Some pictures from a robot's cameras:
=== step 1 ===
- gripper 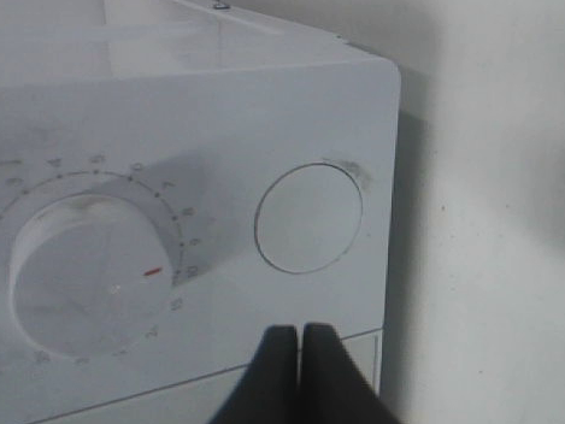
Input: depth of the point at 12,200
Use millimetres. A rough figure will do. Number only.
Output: 147
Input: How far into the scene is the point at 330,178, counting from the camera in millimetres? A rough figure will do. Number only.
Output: 179
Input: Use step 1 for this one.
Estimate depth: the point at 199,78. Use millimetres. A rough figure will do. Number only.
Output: 155
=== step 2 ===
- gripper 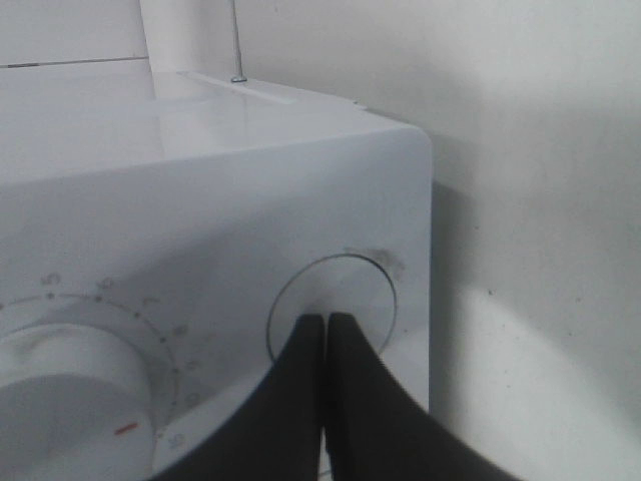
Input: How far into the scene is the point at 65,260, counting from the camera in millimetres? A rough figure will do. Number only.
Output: 98
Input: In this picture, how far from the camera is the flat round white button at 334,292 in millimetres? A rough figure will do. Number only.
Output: 125
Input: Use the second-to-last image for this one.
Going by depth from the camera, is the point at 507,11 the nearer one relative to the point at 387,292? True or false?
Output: True
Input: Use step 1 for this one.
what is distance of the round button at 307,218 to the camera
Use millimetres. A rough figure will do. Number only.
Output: 181
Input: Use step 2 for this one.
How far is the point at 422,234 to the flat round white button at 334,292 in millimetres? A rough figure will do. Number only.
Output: 28
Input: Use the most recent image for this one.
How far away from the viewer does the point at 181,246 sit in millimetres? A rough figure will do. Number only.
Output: 106
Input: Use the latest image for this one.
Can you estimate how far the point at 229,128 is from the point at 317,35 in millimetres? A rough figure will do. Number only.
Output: 113
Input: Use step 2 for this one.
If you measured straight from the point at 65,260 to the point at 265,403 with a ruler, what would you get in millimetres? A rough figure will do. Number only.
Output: 50
